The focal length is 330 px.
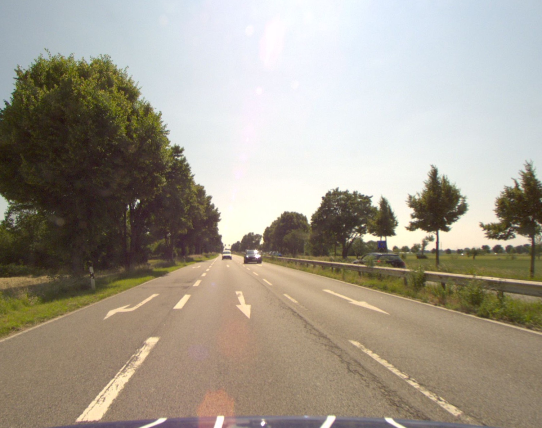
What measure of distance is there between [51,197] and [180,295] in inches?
433

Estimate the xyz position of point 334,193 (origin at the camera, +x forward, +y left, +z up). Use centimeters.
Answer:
(5581, -963, 300)

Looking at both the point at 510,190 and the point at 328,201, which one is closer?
the point at 510,190

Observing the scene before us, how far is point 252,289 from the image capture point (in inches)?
538

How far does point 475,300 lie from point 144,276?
58.9ft

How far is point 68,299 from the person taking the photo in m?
11.2

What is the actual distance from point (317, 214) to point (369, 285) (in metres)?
41.7

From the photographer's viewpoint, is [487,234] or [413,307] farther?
[487,234]

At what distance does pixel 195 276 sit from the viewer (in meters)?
20.2

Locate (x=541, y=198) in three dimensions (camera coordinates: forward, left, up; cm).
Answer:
(2598, -1812, 81)

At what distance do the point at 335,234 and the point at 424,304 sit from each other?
2060 inches

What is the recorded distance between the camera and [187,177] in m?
25.4

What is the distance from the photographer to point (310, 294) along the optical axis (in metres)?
12.2

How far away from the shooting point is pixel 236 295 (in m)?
11.9

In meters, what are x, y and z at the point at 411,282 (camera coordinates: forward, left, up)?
(10.98, -4.30, -2.21)

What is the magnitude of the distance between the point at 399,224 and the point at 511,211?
2124cm

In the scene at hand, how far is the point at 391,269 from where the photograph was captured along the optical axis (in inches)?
592

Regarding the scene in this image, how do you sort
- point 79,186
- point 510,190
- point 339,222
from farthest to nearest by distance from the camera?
point 339,222
point 510,190
point 79,186

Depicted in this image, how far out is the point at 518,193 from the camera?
26762 millimetres

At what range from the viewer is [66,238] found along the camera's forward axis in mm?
17347

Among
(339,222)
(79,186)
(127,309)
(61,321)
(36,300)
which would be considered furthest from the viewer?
(339,222)

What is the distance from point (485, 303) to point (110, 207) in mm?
18160

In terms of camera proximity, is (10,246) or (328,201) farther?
(328,201)
